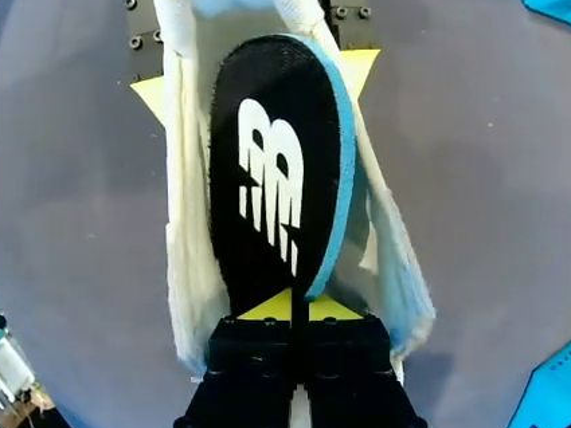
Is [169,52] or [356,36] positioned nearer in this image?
[169,52]

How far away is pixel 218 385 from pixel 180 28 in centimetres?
10.3

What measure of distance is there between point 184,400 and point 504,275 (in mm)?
301

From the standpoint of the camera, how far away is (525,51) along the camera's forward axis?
14.8 cm

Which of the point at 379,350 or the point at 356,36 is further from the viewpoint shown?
the point at 356,36

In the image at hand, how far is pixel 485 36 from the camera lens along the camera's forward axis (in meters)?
0.15

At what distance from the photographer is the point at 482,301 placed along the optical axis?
0.612 feet

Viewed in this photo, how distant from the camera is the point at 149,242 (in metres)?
0.18

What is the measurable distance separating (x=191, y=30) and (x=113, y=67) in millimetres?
142

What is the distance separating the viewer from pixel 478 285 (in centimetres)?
18.4

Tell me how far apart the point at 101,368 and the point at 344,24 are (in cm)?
33.6

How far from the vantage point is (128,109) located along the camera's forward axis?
6.55 inches

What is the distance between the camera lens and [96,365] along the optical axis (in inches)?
8.12

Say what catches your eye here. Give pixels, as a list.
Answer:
- black insole (276, 172)

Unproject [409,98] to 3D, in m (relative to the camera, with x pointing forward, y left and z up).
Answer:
(0.162, -0.081, 0.075)

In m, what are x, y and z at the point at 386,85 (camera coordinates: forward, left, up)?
(0.161, -0.065, 0.082)

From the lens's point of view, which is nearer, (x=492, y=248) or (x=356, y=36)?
(x=356, y=36)

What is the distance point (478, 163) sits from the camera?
168mm
